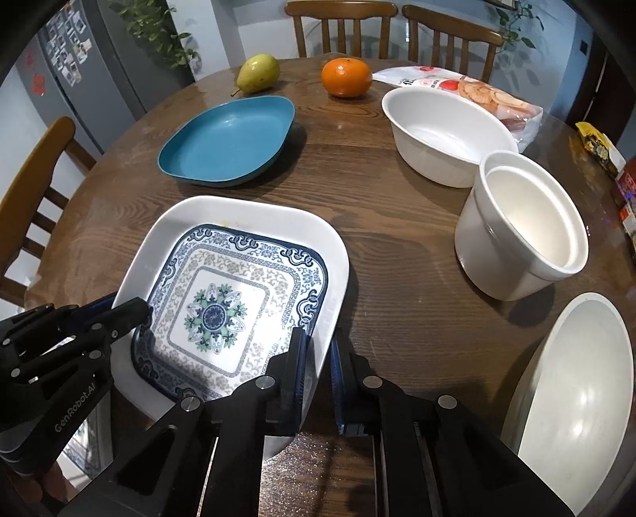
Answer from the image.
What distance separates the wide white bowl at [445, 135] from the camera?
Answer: roughly 184 millimetres
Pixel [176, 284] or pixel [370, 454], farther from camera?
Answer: pixel [176, 284]
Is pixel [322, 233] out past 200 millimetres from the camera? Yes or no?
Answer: no
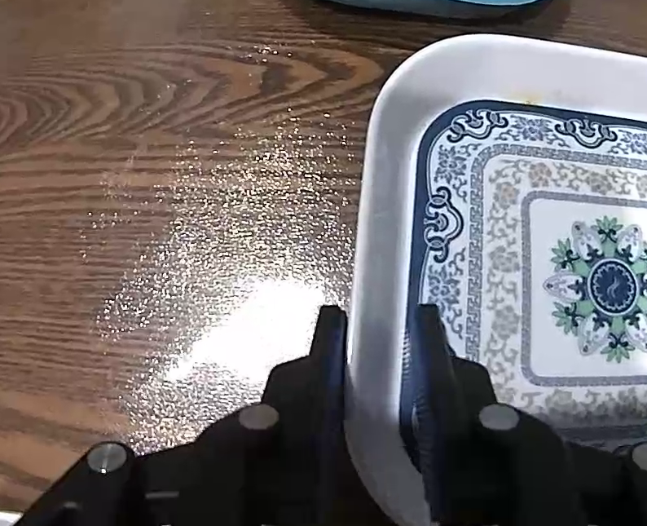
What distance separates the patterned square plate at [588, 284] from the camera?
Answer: roughly 128 millimetres
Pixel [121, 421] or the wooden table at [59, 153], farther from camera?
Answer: the wooden table at [59, 153]
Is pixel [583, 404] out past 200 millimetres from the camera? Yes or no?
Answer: no
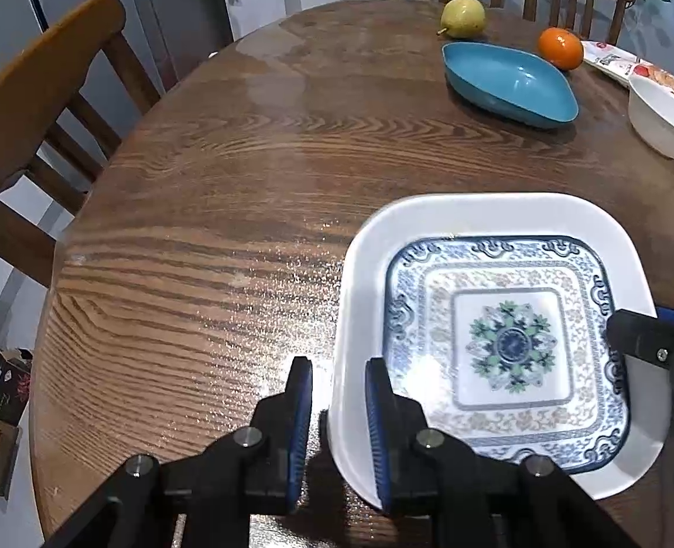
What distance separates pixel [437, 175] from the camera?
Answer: roughly 226 millimetres
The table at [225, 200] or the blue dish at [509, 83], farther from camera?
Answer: the blue dish
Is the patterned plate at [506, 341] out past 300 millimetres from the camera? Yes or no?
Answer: no
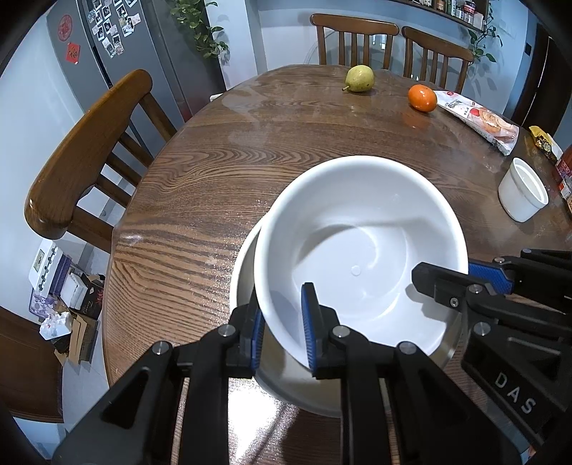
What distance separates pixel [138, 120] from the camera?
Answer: roughly 913 millimetres
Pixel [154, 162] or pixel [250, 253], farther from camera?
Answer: pixel [154, 162]
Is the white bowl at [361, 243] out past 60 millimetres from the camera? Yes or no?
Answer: yes
